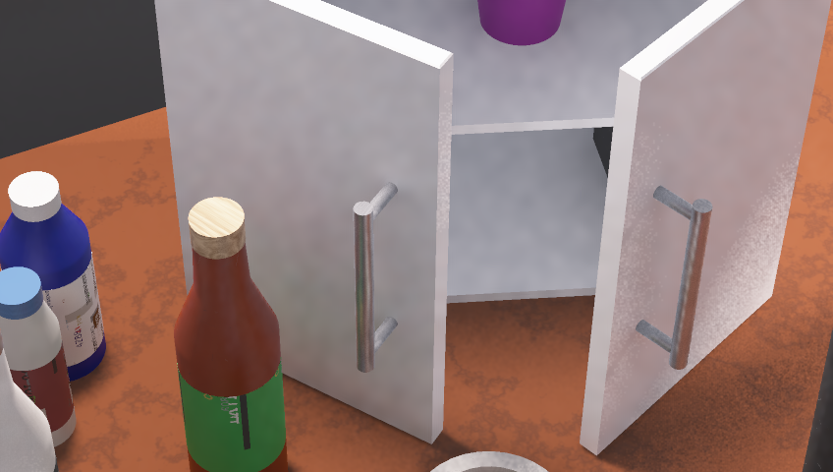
the bottle at <228, 352> observed depth (centimeters): 114
pixel <93, 28> observed depth (centimeters): 158
pixel <434, 34> depth from viewpoint (centimeters): 131
distance camera to pixel <104, 263> (centimeters): 139
pixel <501, 324> depth (from camera) (centimeters): 135
